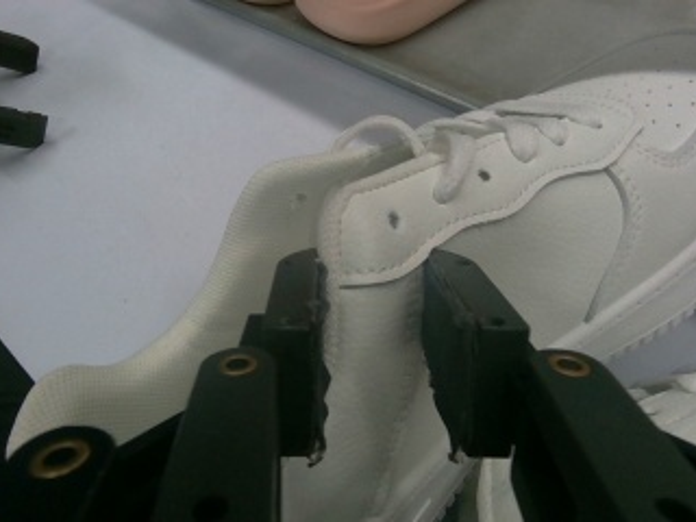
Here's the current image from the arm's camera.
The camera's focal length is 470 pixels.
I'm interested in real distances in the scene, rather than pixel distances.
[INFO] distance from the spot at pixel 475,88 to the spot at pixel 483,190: 18 cm.
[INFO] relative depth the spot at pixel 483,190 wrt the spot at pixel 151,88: -19 cm.
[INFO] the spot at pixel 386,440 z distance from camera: 13 cm.
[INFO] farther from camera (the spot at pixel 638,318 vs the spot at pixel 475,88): The spot at pixel 475,88.
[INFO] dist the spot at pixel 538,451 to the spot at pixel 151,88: 34 cm.
